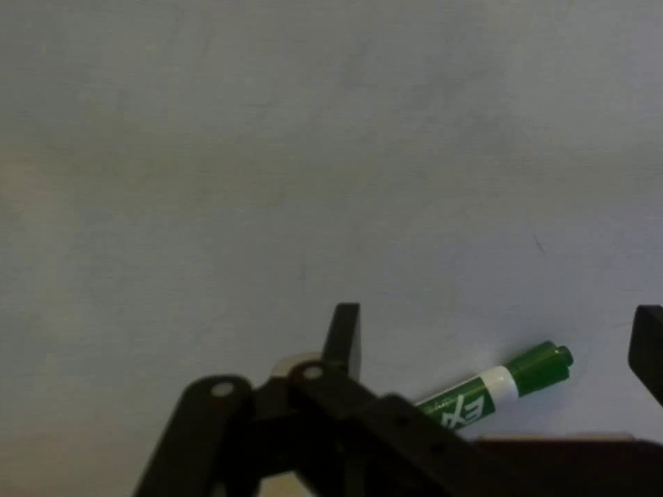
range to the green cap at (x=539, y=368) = 21.8 cm
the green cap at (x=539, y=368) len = 2.9 cm
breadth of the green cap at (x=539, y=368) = 1.7 cm
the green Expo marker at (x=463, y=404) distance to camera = 21.1 cm
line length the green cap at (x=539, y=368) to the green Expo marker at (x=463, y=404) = 3.7 cm
